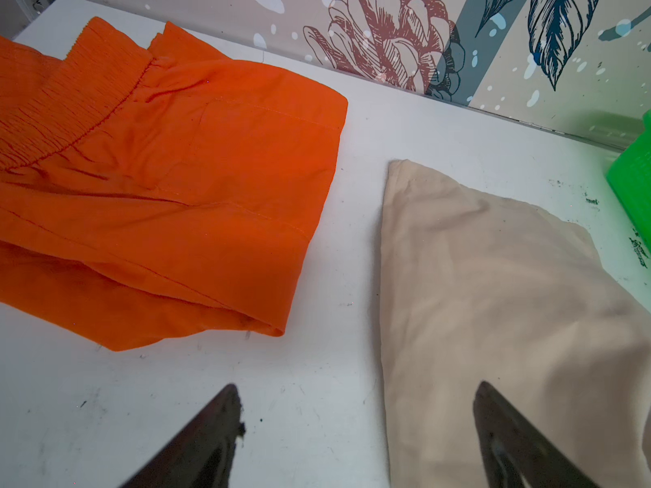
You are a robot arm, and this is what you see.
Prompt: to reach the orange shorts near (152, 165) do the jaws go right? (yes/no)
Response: no

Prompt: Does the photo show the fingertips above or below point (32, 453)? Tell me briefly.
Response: In the photo, the fingertips are above point (32, 453).

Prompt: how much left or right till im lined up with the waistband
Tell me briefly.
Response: 0.229 m left to line up with the waistband.

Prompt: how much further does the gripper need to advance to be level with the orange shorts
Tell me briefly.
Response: About 0.187 m.

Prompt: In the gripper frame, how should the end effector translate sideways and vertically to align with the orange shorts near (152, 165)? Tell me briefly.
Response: Shift 0.178 m left and 0.032 m up.

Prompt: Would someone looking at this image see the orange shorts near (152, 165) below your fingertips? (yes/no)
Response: No.

